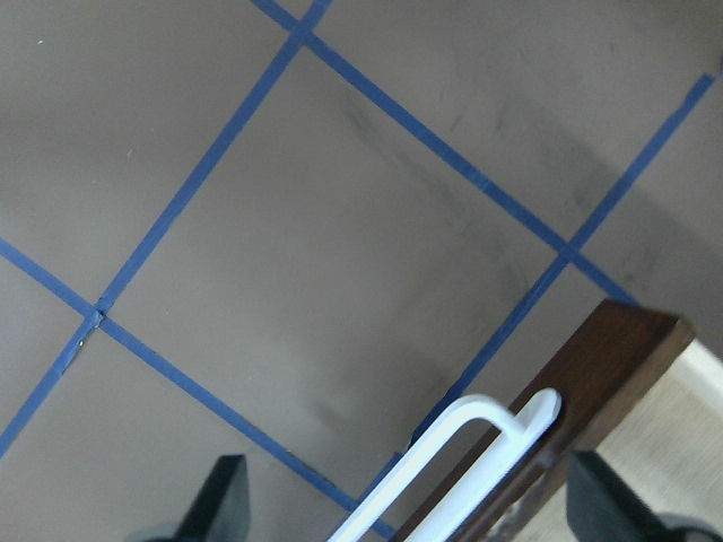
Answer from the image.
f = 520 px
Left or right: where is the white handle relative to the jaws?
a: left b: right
b: right
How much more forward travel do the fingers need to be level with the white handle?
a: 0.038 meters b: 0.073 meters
b: 0.073 meters
